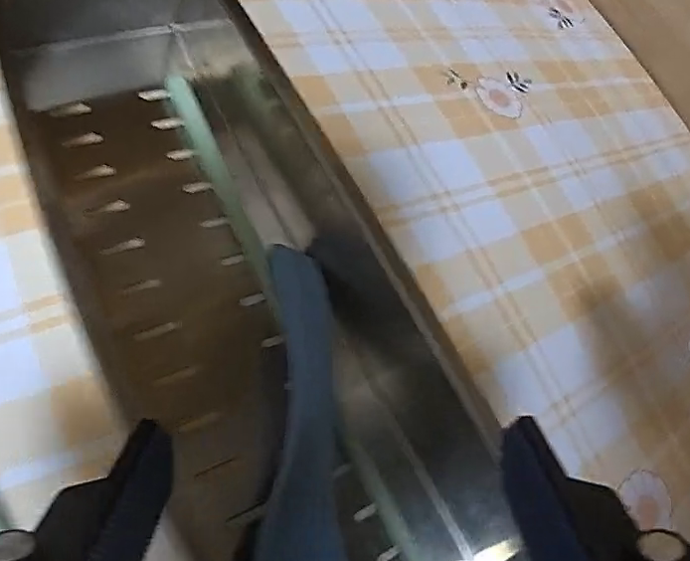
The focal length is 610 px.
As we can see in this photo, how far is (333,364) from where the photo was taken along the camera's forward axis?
20.5cm

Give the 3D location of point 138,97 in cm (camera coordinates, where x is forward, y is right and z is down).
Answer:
(22.6, -8.2, -7.2)

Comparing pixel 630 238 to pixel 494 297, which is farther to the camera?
pixel 630 238

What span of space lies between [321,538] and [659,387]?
7.55 inches

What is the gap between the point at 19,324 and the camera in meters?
0.170

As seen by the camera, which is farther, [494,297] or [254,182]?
[494,297]

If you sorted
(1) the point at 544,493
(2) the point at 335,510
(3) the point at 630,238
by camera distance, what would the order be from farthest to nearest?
1. (3) the point at 630,238
2. (2) the point at 335,510
3. (1) the point at 544,493

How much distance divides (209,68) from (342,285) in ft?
0.354

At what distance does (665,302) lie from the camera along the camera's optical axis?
11.75 inches

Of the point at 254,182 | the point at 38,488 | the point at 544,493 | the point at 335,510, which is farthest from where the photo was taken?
the point at 254,182

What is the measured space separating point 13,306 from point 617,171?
32.4 cm

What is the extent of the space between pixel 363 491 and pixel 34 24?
0.700 ft

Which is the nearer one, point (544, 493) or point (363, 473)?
point (544, 493)

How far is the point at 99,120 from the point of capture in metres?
0.214

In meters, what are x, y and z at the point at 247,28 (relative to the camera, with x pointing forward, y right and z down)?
(0.211, -0.036, -0.093)

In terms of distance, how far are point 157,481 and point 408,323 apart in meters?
0.099

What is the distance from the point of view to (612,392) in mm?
253

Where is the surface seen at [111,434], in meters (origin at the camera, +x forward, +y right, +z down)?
(0.168, -0.069, 0.046)

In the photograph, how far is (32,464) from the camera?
15.4 cm

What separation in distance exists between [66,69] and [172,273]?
10.1 centimetres

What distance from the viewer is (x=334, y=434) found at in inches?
7.06

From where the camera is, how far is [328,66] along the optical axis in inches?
10.96

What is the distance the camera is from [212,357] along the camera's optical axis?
7.47 inches
